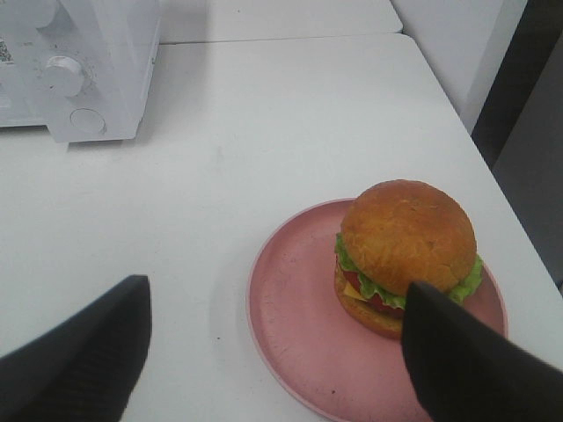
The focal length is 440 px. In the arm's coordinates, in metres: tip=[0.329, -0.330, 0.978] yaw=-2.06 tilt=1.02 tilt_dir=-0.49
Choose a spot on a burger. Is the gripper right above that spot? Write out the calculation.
Burger: at (405, 257)
Where the gripper would land: below the image
Offset right in the image ≈ 0.090 m
Offset up in the image ≈ 0.103 m
Image right, in the arm's axes = (cos(yaw), sin(yaw)) = (cos(-2.06), sin(-2.06)) = (-0.470, -0.883)
Image up, in the arm's axes = (-sin(yaw), cos(yaw)) = (0.883, -0.470)
Move = offset right × image right + offset up × image up = 0.090 × (-0.470, -0.883) + 0.103 × (0.883, -0.470) = (0.049, -0.128) m
New position = tip + move = (0.329, -0.330) + (0.049, -0.128) = (0.378, -0.458) m
Length of the move = √(0.049² + (-0.128)²) = 0.137 m
Lined up (within 0.02 m)? 0.137 ≥ 0.02, so no
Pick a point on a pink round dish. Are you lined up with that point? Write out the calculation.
Pink round dish: at (290, 317)
Where the gripper would land: below the image
Offset right in the image ≈ 0.011 m
Offset up in the image ≈ 0.093 m
Image right, in the arm's axes = (cos(yaw), sin(yaw)) = (cos(-2.06), sin(-2.06)) = (-0.470, -0.883)
Image up, in the arm's axes = (-sin(yaw), cos(yaw)) = (0.883, -0.470)
Move = offset right × image right + offset up × image up = 0.011 × (-0.470, -0.883) + 0.093 × (0.883, -0.470) = (0.077, -0.053) m
New position = tip + move = (0.329, -0.330) + (0.077, -0.053) = (0.406, -0.383) m
Length of the move = √(0.077² + (-0.053)²) = 0.093 m
Lined up (within 0.02 m)? 0.093 ≥ 0.02, so no
